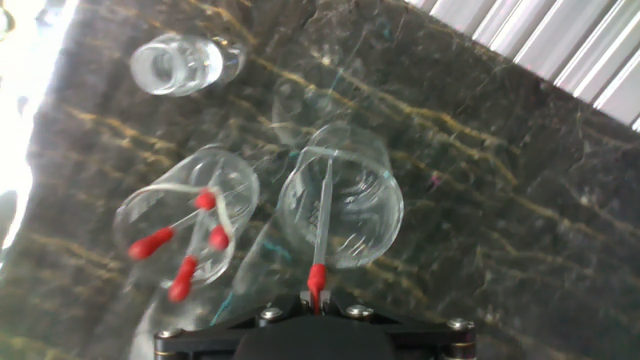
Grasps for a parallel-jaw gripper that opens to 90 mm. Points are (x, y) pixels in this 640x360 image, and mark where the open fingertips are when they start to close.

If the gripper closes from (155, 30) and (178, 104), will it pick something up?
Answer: Yes

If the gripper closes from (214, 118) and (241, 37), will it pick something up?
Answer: No

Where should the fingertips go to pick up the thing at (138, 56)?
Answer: [[163, 22], [192, 107]]

